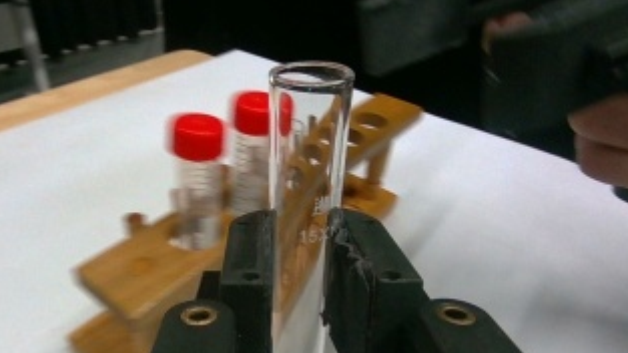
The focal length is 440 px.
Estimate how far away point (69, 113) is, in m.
0.437
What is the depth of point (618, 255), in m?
0.324
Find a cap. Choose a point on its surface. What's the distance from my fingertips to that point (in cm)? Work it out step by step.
Where the fingertips would meet: pixel (298, 262), depth ≈ 11.4 cm
Cap: pixel (197, 127), depth ≈ 15.3 cm
Forward = object depth − fingertip depth = 15.3 − 11.4 = 3.9 cm
Right of the fingertips ≈ -3.2 cm
Down from the fingertips ≈ -4.5 cm
Straight-line distance = √(forward² + right² + down²) = √(3.9² + (-3.2)² + (-4.5)²) = 6.8 cm
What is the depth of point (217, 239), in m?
0.181
